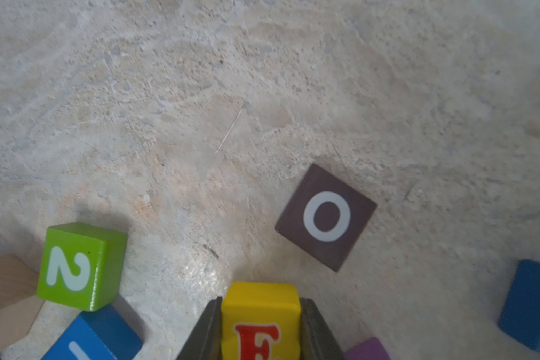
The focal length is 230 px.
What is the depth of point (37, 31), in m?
0.125
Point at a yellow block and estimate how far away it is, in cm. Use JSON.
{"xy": [260, 306], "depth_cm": 8.1}
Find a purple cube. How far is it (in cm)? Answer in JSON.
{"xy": [368, 359], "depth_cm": 9.5}
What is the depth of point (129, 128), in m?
0.119
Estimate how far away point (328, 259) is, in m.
0.093
